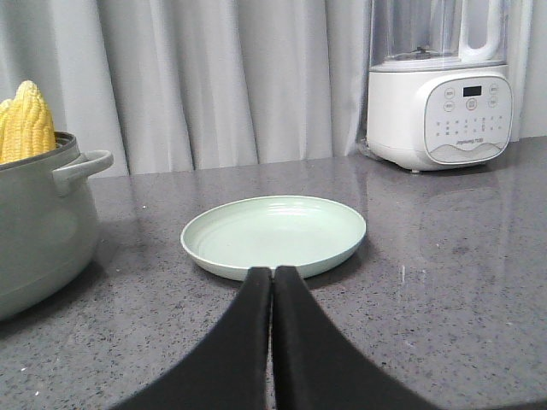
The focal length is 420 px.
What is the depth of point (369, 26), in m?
0.787
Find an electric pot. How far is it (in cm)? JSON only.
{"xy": [48, 213], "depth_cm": 36.7}
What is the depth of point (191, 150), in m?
0.852
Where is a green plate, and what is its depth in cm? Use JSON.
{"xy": [310, 234], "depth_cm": 49.1}
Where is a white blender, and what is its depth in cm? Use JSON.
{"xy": [439, 114], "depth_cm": 65.3}
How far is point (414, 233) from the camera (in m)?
0.494
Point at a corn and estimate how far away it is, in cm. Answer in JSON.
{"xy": [29, 136], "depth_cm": 42.4}
